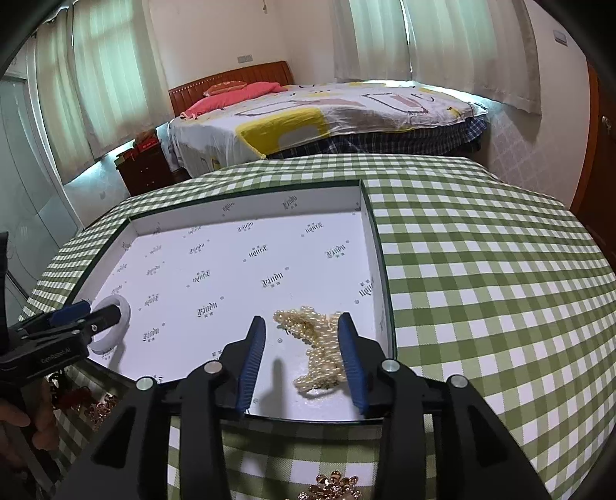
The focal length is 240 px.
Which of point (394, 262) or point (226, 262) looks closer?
point (394, 262)

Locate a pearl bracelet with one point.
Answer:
(319, 346)

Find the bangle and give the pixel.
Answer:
[123,308]

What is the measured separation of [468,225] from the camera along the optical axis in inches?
7.99

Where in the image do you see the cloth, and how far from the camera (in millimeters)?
(481, 289), 148 millimeters

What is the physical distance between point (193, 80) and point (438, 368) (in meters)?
2.758

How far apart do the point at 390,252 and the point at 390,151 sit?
0.621 metres

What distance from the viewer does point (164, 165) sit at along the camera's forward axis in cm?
173.7

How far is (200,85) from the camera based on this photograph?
5.638 feet

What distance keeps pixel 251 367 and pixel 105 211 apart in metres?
2.775

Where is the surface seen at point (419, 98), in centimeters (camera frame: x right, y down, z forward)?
(55.5, -77.2, 78.6)

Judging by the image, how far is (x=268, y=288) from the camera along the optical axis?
0.186 meters

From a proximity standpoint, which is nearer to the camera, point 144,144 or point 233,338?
point 233,338

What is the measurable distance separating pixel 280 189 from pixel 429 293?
176mm

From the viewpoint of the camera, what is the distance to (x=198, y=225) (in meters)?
0.279

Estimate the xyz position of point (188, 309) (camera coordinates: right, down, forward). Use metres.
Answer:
(-0.095, 0.038, 0.184)

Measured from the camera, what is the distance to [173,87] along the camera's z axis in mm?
1600

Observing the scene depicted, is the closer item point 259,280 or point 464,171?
point 259,280

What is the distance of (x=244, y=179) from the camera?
1.100 ft

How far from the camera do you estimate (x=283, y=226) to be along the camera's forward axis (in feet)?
0.798
